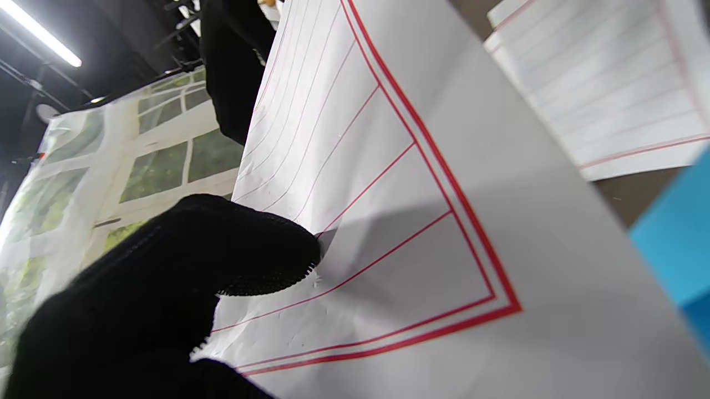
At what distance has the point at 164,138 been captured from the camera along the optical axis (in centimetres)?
85.6

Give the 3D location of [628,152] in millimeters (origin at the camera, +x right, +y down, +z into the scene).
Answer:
(215, -46, 229)

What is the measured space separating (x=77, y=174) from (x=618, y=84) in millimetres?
1171

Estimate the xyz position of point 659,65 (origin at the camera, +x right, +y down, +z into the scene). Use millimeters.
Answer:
(196, -92, 186)

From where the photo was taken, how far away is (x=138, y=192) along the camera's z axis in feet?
2.48

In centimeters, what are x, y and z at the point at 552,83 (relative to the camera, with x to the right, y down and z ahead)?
(18.0, -11.2, 26.3)

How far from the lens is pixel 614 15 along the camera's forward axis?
200mm

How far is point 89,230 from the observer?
2.382 feet

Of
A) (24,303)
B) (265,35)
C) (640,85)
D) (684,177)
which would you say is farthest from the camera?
(24,303)

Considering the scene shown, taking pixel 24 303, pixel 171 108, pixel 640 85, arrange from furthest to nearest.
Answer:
1. pixel 171 108
2. pixel 24 303
3. pixel 640 85

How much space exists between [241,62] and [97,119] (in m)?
1.05

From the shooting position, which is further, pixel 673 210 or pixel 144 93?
pixel 144 93

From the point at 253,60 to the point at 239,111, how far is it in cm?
4.9

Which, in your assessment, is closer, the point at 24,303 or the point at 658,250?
the point at 658,250

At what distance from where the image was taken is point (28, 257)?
0.73 m

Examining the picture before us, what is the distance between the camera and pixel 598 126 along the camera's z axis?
24.2 cm

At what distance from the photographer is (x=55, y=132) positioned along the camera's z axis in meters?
1.04

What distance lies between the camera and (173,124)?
0.89 m

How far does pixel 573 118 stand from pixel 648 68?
66 mm

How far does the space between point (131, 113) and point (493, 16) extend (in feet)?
3.58

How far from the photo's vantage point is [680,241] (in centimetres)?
15.6

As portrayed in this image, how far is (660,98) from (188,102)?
1.05 m

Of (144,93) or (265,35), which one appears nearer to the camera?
(265,35)
